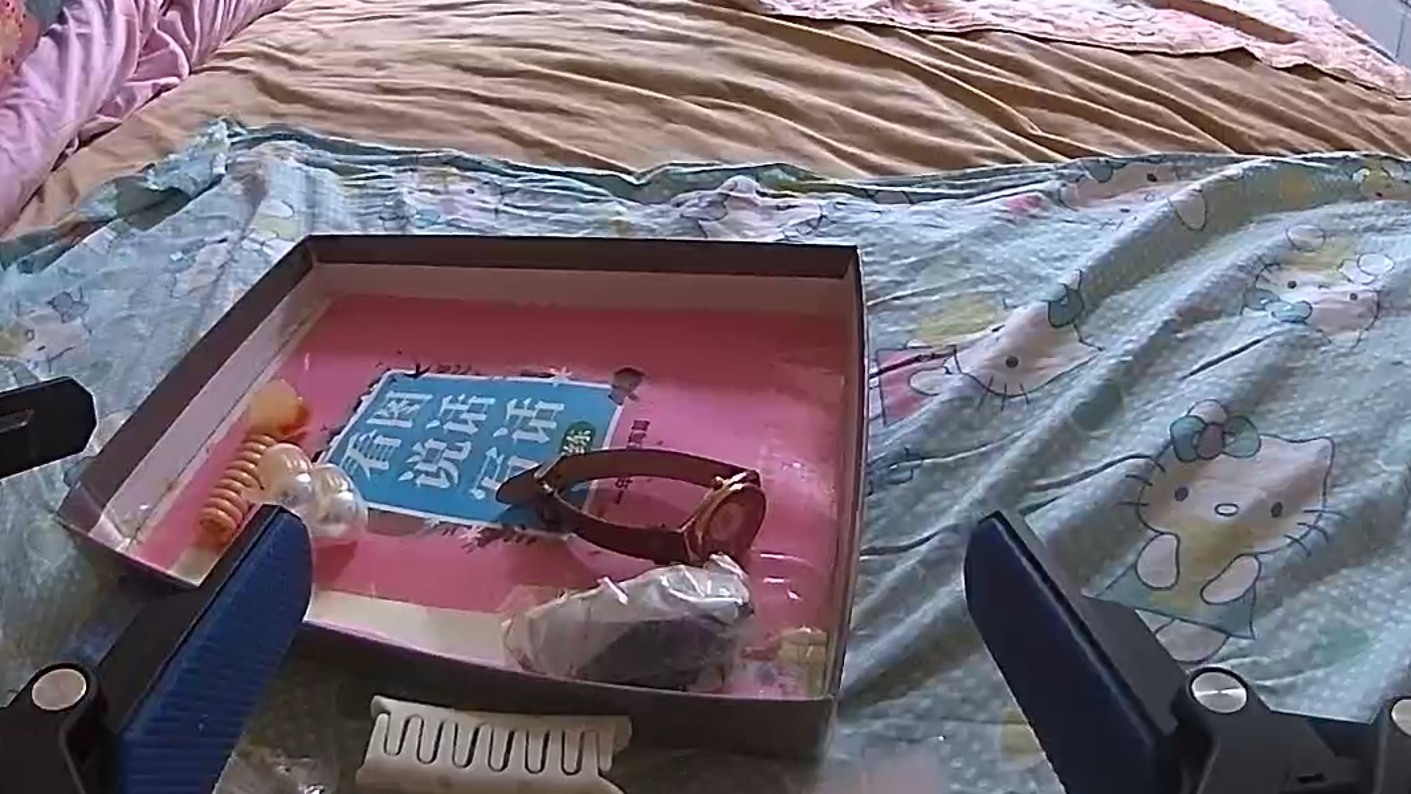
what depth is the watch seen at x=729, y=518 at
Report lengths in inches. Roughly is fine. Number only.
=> 10
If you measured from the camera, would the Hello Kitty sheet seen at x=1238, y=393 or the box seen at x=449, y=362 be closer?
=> Hello Kitty sheet
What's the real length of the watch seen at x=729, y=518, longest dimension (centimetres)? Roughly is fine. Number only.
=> 9
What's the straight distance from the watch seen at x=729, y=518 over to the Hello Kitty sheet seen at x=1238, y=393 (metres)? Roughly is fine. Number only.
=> 0.22
